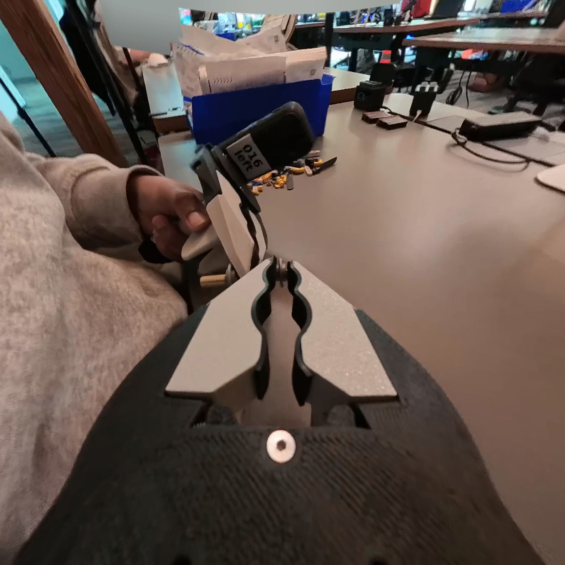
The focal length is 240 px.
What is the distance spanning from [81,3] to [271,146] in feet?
2.386

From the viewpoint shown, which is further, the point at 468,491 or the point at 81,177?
the point at 81,177

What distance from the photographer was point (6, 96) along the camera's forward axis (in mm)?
3672

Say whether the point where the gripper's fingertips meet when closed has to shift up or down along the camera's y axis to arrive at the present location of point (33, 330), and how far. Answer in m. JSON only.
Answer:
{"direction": "down", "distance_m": 0.037}

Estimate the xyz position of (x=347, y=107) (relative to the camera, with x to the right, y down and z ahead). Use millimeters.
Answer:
(189, -507, 686)

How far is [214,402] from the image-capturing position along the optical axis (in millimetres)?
63

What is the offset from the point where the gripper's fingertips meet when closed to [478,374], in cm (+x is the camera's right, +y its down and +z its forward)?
(14.7, 8.4, 2.6)

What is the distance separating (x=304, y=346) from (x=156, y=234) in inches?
7.95

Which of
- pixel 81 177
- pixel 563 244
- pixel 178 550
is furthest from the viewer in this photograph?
pixel 563 244

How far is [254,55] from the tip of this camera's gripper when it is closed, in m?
0.496

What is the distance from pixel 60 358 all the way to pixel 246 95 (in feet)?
1.617

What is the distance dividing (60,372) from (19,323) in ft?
0.103

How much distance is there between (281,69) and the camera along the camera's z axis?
16.65 inches

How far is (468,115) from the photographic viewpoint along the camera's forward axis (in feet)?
1.909

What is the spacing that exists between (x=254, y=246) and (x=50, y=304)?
0.115 meters

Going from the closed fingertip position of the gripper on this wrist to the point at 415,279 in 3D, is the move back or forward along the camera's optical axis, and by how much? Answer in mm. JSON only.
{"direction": "forward", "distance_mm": 92}

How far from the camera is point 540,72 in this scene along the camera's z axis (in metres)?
1.221

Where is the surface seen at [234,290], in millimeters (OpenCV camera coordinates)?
(-21, 4, 104)

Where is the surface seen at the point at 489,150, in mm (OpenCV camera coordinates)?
(387, -246, 443)

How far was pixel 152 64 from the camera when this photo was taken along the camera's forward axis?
52.06 inches

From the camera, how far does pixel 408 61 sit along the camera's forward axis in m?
2.826

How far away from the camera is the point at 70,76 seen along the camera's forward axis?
1.243 meters

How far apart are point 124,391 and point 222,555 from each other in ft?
0.147

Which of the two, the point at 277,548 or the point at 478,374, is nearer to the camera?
the point at 277,548

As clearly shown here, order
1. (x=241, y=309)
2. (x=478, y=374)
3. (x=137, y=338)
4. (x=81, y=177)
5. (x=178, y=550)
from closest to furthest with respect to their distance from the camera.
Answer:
(x=178, y=550), (x=241, y=309), (x=137, y=338), (x=478, y=374), (x=81, y=177)

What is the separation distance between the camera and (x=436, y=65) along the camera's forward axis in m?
1.779

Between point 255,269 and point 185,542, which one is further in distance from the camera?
point 255,269
